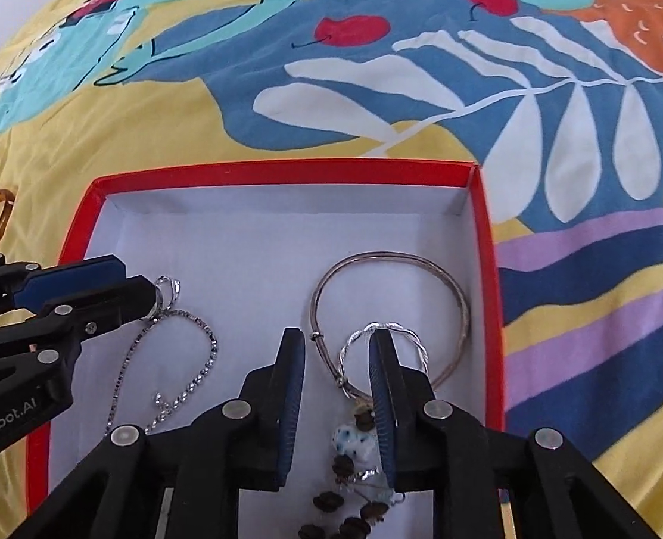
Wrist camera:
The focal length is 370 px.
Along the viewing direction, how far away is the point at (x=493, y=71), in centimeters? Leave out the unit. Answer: 20.1
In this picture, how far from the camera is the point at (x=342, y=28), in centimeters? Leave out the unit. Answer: 25.4
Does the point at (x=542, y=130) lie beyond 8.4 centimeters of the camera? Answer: Yes.
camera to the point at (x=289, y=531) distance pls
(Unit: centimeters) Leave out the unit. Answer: 12.9
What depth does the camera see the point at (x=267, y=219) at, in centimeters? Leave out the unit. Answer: 18.6
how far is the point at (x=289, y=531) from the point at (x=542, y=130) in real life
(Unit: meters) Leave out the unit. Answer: 0.249
